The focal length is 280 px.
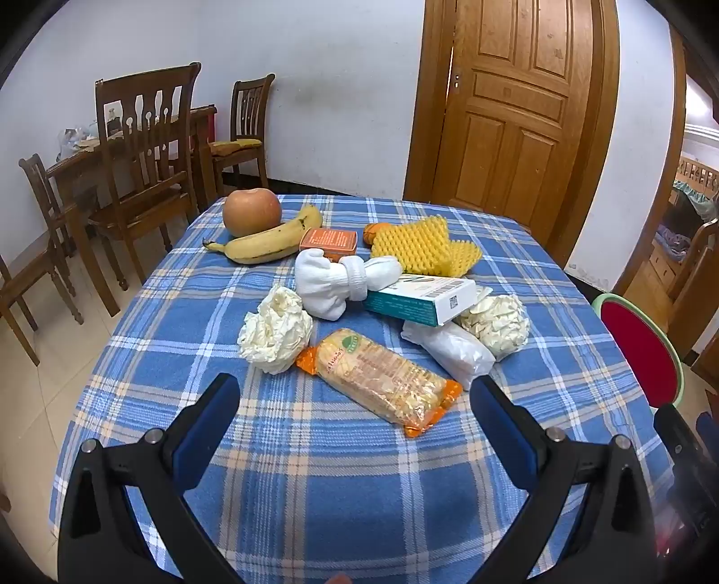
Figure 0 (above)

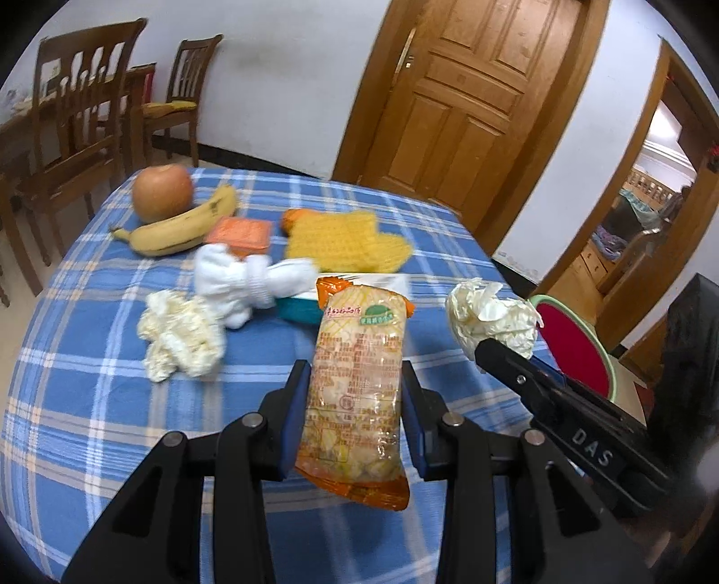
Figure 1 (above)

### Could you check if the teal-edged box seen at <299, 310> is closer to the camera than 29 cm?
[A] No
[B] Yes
[B]

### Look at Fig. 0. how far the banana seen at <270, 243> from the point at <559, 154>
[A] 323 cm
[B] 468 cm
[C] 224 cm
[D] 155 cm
[D]

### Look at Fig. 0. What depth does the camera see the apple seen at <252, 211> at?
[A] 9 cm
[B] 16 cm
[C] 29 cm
[C]

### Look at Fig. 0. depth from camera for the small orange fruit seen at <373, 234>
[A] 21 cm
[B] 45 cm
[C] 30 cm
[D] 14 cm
[C]

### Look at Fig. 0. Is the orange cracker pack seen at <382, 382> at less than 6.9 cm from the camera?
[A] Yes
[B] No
[B]

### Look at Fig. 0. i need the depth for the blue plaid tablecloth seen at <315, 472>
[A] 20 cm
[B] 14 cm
[B]

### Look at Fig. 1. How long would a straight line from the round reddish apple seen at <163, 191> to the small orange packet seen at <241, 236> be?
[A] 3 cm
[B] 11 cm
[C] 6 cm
[B]

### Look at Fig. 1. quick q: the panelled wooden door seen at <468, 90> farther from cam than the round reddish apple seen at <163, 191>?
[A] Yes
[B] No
[A]

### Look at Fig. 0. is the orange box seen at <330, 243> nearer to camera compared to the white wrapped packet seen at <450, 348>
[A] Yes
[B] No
[B]

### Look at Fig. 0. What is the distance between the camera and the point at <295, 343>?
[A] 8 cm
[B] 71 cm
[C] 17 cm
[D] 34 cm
[C]

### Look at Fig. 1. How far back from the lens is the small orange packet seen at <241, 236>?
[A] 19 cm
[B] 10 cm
[A]

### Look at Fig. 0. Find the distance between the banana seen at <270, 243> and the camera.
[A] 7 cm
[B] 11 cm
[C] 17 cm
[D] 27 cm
[D]

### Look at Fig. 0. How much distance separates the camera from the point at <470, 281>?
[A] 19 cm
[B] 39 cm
[A]

